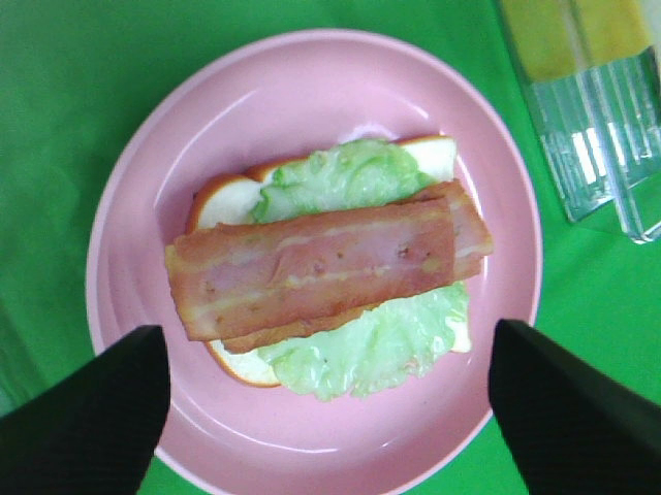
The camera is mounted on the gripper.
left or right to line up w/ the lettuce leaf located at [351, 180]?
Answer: Going by the photo, right.
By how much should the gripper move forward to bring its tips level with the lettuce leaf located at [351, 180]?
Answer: 11.3 cm along the approach axis.
